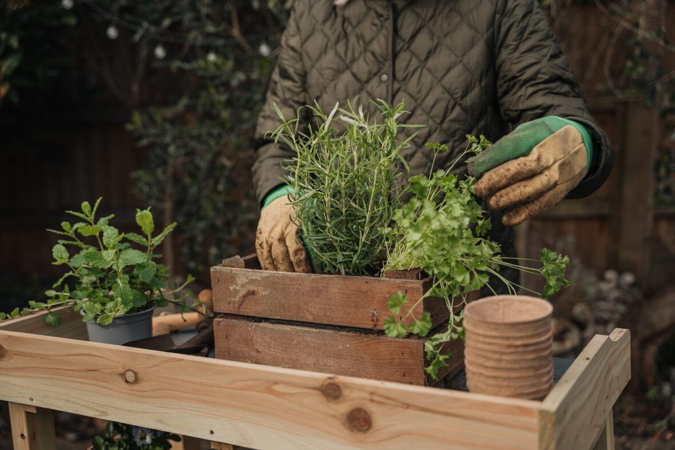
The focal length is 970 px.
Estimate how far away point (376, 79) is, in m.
1.65
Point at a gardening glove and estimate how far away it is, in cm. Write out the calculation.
Pixel: (532, 167)
Opposite edges: (483, 197), (588, 134)
Apparent span = √((588 − 483)² + (197 − 134)²) = 122 px
True span ≈ 15.7 cm
Distance = focal length × true span ÷ apparent span = 970 × 15.7 ÷ 122 = 124.8 cm
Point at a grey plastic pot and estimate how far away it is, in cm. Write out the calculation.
Pixel: (122, 329)
Opposite edges: (89, 334), (152, 322)
Apparent span = √((152 − 89)² + (334 − 322)²) = 64 px
True span ≈ 9.6 cm
Distance = focal length × true span ÷ apparent span = 970 × 9.6 ÷ 64 = 145.5 cm
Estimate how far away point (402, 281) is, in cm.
120.4
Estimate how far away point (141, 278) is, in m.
1.46
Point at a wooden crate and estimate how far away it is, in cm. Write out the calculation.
Pixel: (325, 321)
Opposite edges: (213, 305), (462, 343)
Apparent span = √((462 − 213)² + (343 − 305)²) = 252 px
True span ≈ 33.2 cm
Distance = focal length × true span ÷ apparent span = 970 × 33.2 ÷ 252 = 127.8 cm
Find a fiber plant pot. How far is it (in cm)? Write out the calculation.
Pixel: (509, 347)
Opposite edges: (503, 295), (515, 397)
Apparent span = √((515 − 503)² + (397 − 295)²) = 103 px
True span ≈ 11.4 cm
Distance = focal length × true span ÷ apparent span = 970 × 11.4 ÷ 103 = 107.4 cm
